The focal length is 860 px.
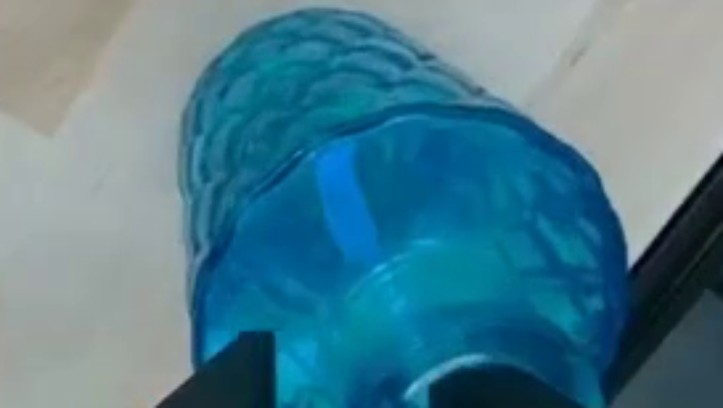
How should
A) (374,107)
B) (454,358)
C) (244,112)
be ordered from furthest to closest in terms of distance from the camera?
(244,112), (374,107), (454,358)

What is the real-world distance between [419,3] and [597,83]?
0.049 m

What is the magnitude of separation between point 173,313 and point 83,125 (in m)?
0.051

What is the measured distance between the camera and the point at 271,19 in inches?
7.26

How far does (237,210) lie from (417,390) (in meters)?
0.034

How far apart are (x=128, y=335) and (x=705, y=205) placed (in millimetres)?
150

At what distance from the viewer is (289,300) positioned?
107mm

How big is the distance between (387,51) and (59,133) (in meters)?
0.076

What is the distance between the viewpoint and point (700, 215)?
8.98 inches

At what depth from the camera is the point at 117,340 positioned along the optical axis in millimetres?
204

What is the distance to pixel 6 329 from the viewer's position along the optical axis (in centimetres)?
19.6

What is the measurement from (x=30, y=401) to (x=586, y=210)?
152 millimetres

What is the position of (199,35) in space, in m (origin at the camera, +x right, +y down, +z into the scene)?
(-0.035, -0.036, 0.183)

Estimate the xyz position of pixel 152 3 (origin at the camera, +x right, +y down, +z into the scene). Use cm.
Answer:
(-4.4, -4.2, 17.8)

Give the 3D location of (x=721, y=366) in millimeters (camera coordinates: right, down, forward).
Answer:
(522, 239, 1294)

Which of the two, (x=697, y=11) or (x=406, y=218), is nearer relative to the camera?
(x=406, y=218)

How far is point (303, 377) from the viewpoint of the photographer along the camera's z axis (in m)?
0.105

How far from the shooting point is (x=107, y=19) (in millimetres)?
177

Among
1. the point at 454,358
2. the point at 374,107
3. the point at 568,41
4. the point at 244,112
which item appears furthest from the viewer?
the point at 568,41

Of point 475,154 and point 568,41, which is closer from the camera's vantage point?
point 475,154

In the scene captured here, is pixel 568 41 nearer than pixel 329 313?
No

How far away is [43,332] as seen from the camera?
0.199 meters

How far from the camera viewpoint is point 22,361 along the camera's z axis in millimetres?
201
